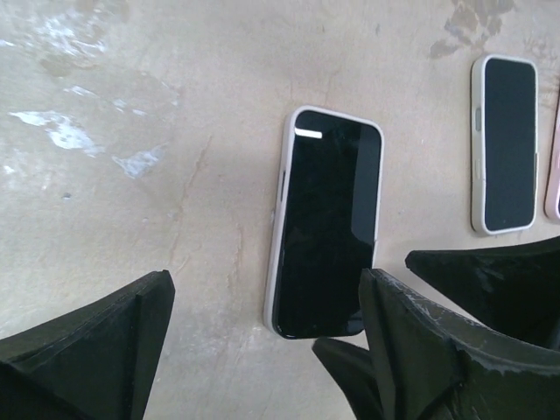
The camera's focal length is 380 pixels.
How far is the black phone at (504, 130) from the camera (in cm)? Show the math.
Physical size ≈ 14.9 cm
Edges: (504, 57), (504, 232)
Size in pixels = 232 - 57 = 175 px
Depth = focal length × physical size / size in pixels = 380 × 14.9 / 175 = 32.4 cm
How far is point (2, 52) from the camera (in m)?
0.178
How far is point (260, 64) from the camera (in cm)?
23.4
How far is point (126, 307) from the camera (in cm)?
10.4
